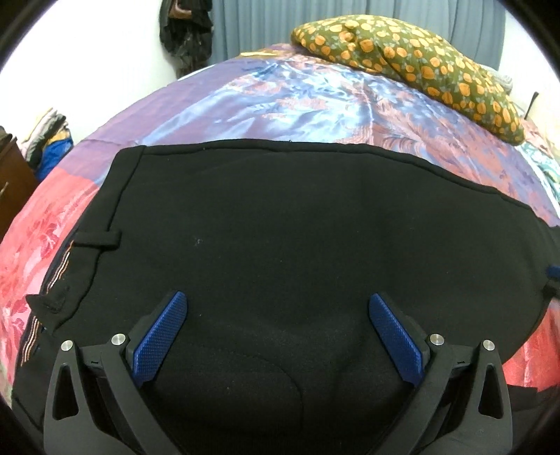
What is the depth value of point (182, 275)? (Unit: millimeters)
Around 109 millimeters.
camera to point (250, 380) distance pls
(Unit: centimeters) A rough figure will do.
I'd estimate 8 centimeters.
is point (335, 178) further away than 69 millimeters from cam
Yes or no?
Yes.
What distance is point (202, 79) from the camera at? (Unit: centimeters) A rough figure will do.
Roughly 40 centimeters.
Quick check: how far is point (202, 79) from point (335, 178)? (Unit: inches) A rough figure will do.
Estimated: 18 inches.
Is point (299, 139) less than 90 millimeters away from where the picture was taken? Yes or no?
No.
